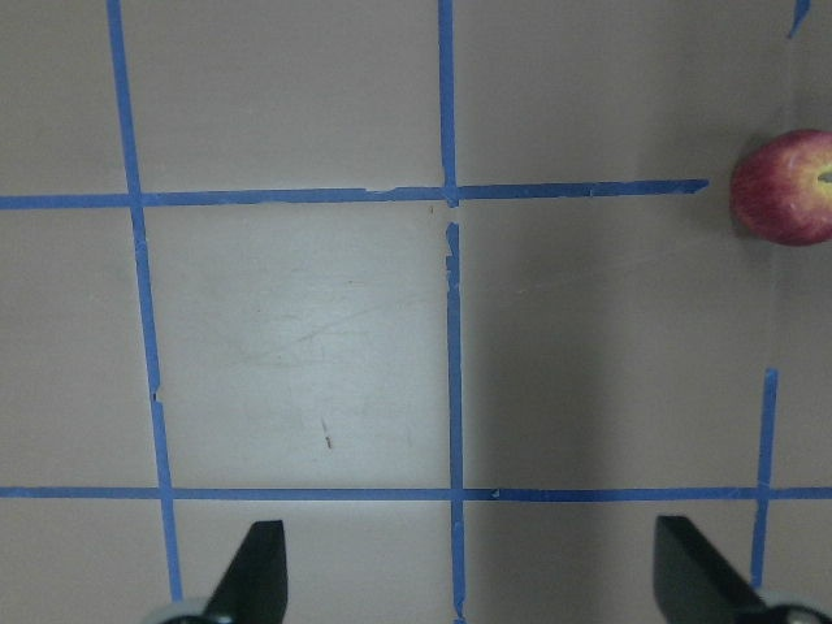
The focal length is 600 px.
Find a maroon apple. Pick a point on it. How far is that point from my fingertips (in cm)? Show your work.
Where the fingertips would meet: pixel (466, 530), depth ≈ 16.0 cm
Maroon apple: pixel (781, 182), depth ≈ 38.6 cm
Forward = object depth − fingertip depth = 38.6 − 16.0 = 22.6 cm
Right of the fingertips ≈ 22.0 cm
Down from the fingertips ≈ -14.1 cm
Total distance = √(forward² + right² + down²) = √(22.6² + 22.0² + (-14.1)²) = 34.5 cm
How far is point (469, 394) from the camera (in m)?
0.47
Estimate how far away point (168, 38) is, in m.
0.43
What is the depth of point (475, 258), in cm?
44.9
